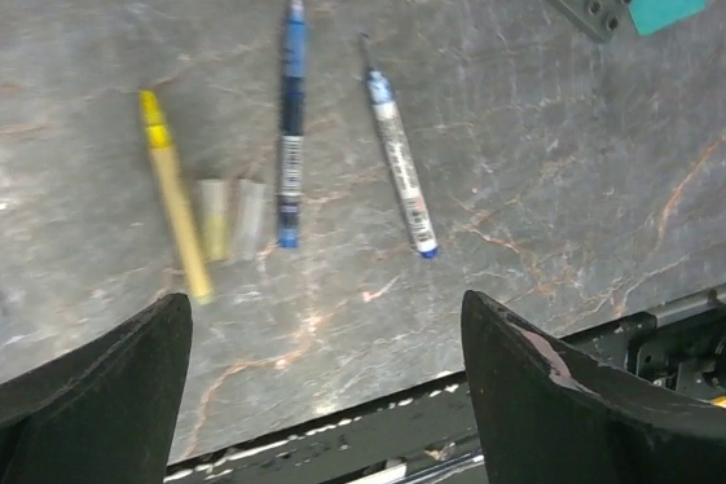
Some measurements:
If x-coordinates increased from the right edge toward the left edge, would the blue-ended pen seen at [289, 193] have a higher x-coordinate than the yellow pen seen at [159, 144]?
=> no
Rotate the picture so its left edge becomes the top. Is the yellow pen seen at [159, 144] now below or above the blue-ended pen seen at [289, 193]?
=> above
